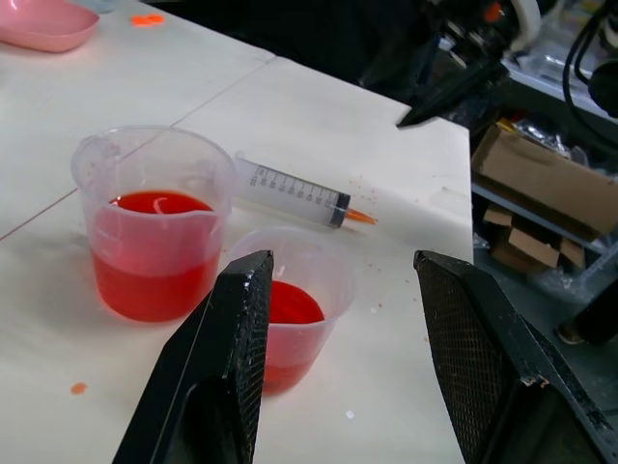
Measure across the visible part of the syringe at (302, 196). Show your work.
True size ≈ 3.6 cm
Edges: (296, 216), (307, 182)
Apparent size = √((307 - 296)² + (216 - 182)²) = 36 px
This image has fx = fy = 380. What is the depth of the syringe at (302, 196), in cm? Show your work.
Depth = focal length · true size / apparent size = 380 · 3.6 / 36 = 38.0 cm
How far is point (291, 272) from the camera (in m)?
0.271
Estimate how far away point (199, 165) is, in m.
0.278
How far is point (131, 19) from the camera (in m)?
0.662
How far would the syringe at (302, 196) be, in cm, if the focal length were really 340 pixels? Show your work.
Depth = focal length · true size / apparent size = 340 · 3.6 / 36 = 34.0 cm
